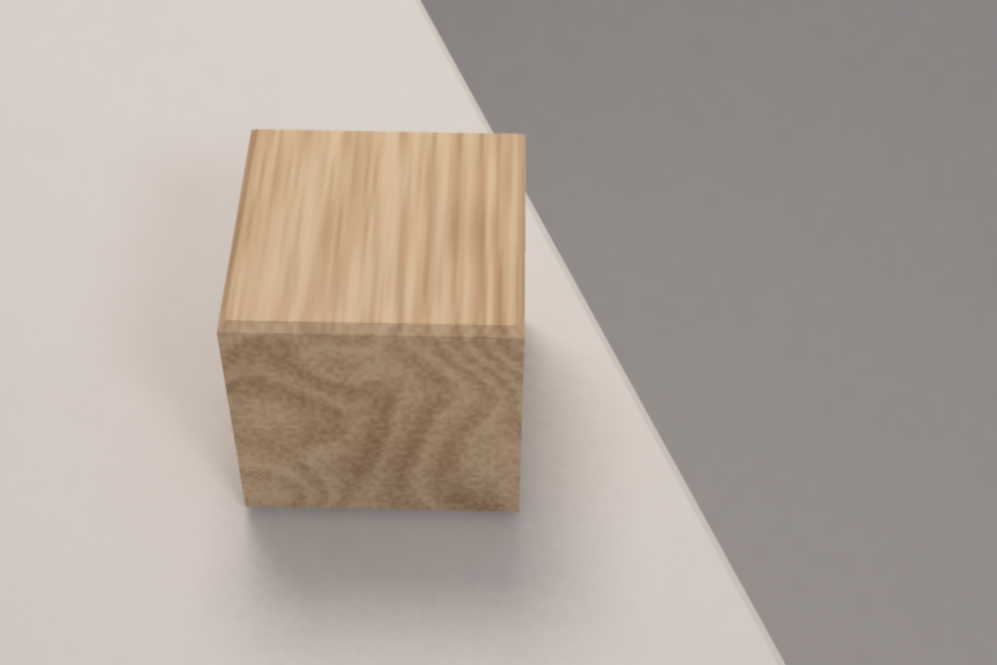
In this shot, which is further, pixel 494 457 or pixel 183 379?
pixel 183 379

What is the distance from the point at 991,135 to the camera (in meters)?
1.80

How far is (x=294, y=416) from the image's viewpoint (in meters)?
0.28

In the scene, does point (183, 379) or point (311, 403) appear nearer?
point (311, 403)

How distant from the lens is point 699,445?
4.959ft

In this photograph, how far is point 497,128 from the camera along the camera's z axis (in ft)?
5.90

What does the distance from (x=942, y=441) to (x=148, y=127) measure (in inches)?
49.04

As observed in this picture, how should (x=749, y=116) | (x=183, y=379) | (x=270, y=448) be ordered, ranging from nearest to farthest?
1. (x=270, y=448)
2. (x=183, y=379)
3. (x=749, y=116)

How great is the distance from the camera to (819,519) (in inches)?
57.40

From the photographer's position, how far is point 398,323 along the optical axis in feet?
0.88

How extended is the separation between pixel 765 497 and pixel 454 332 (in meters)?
1.24

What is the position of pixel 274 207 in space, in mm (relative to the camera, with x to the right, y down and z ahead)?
(-38, -21, 286)

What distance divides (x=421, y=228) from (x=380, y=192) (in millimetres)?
11

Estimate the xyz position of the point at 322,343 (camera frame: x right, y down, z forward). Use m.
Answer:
(-0.028, 0.002, 0.270)

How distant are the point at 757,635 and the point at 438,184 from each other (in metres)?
0.09

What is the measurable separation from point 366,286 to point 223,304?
23mm

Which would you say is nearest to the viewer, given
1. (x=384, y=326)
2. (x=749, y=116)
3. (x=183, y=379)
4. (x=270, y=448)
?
(x=384, y=326)

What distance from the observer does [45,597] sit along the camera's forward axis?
29.1 cm

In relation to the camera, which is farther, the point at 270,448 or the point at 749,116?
the point at 749,116

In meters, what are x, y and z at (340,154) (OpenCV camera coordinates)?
(-0.027, -0.031, 0.295)

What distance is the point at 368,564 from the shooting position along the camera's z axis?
0.30 meters

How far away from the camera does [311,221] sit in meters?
0.28

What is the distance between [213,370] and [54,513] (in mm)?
42
